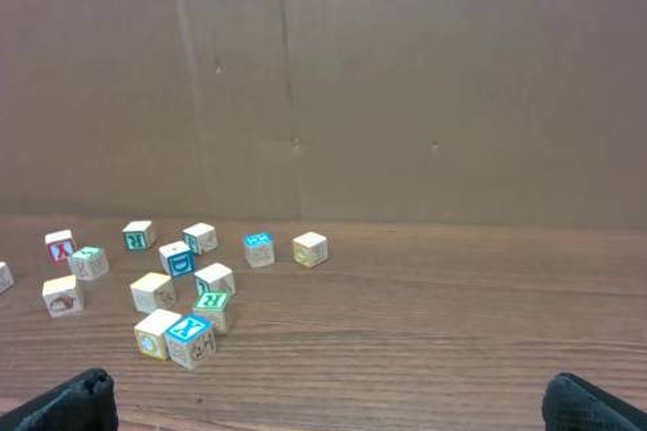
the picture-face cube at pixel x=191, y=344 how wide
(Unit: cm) Roughly 4.5 centimeters.
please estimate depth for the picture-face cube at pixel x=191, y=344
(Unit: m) That's 0.361 meters.
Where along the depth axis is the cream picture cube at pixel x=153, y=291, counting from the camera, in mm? I'd say 433 millimeters.
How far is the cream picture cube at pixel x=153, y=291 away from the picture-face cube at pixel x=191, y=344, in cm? About 10.3 centimeters, straight-line.
